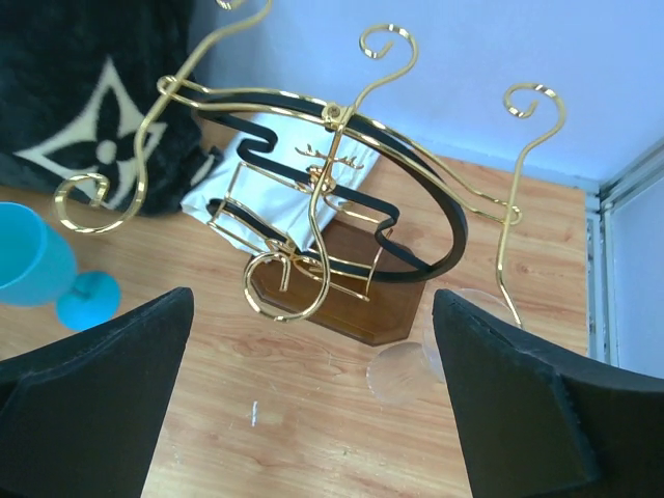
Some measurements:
Q: Need the left-right offset of the blue goblet wrt the fingertips. A rough figure will do.
A: Left 24 cm.
Q: How far is the white cloth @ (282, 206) from the end of the gripper fingers? A rough figure will do.
A: 37 cm.
Q: Find the distance between the blue goblet and the camera. A rough figure will do.
A: 34 cm.
